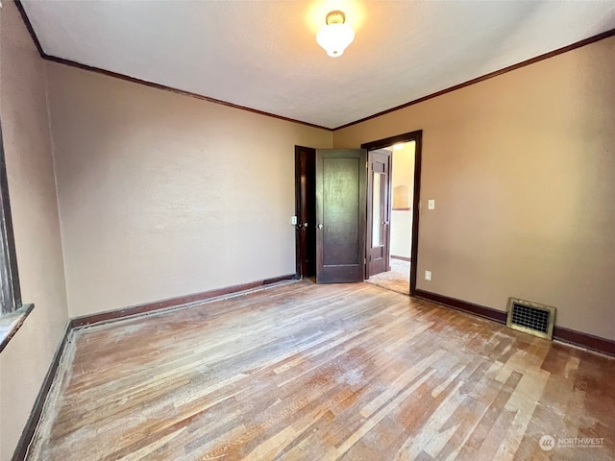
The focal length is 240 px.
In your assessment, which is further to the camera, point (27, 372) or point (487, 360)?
point (487, 360)

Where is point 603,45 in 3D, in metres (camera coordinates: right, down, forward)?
(2.41, -1.50, 1.99)

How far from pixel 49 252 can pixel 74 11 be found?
1.82m

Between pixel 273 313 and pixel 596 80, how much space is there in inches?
145

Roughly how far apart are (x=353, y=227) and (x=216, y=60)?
2801 millimetres

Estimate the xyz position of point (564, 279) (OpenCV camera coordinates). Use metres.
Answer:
(2.38, 0.45, 2.26)

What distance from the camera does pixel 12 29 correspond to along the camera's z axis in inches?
63.2

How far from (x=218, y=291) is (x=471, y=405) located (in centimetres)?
292

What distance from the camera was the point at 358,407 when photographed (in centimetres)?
153

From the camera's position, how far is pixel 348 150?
3.87 meters

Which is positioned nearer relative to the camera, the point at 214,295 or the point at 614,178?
the point at 614,178

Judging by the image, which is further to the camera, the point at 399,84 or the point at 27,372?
the point at 399,84

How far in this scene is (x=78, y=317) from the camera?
251 cm

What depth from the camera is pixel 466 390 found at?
1.67 meters

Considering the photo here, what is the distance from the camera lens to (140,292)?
2836mm

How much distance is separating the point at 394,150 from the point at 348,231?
2971 mm

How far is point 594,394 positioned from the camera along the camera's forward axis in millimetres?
1625

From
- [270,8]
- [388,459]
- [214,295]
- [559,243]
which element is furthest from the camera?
[214,295]

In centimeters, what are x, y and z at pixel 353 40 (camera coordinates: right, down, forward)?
(38, -158, 204)

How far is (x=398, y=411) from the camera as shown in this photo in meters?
1.50

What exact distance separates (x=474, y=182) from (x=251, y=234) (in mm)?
2954

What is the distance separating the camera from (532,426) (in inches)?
54.7

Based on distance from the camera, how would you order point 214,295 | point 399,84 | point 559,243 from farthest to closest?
point 214,295, point 399,84, point 559,243
